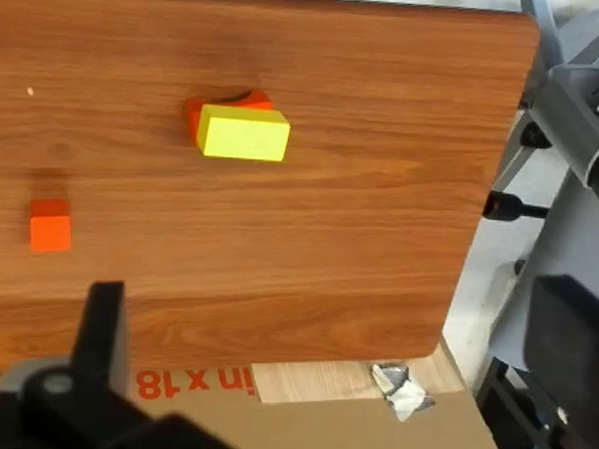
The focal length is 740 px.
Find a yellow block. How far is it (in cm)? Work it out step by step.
Position in the image: (239, 132)
Edges: (198, 129), (288, 136)
Span in the image = sqrt((288 - 198)**2 + (136 - 129)**2) = 90 px
Actual span ~ 6.7 cm
Distance = focal length * actual span / span in the image = 740 * 6.7 / 90 = 55.1 cm
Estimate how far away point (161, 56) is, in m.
0.55
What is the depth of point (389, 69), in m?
0.59
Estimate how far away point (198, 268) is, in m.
0.65
